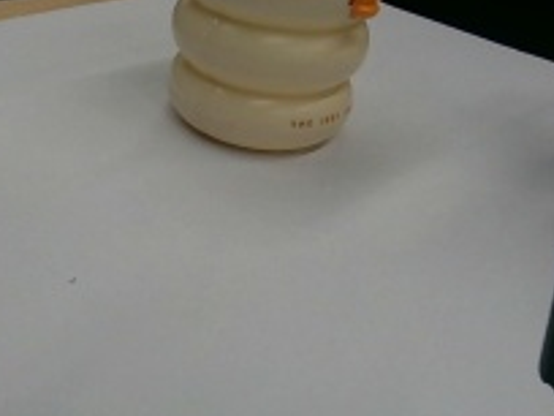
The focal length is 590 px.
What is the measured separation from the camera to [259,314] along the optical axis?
0.720ft

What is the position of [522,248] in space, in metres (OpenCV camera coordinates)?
(0.112, 0.019, 0.291)

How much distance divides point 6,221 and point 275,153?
0.479 ft

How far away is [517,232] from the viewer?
302 millimetres

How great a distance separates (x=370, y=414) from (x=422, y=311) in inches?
2.34

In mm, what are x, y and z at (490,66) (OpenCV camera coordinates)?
(165, -111, 497)

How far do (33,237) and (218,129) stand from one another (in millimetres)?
116

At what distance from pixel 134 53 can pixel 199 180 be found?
0.529 ft

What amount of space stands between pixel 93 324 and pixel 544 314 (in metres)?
0.180

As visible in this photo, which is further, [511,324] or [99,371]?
[511,324]

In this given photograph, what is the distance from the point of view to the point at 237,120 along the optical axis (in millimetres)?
300

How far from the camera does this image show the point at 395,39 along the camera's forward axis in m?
0.515

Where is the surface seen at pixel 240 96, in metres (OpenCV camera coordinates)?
(-0.019, -0.055, 0.297)

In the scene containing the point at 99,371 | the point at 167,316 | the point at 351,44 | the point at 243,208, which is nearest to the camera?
the point at 99,371

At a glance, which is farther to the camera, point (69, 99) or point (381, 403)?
point (69, 99)

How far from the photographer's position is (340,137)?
352mm

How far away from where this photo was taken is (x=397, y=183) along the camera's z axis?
0.318 metres

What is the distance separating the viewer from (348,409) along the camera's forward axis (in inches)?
7.58

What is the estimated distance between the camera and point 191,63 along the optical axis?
30.6 cm

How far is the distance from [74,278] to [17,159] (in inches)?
3.59

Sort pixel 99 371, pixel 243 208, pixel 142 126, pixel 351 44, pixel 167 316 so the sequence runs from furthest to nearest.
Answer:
pixel 142 126 > pixel 351 44 > pixel 243 208 > pixel 167 316 > pixel 99 371

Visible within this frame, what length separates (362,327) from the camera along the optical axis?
225mm

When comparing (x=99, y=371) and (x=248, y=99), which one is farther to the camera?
(x=248, y=99)
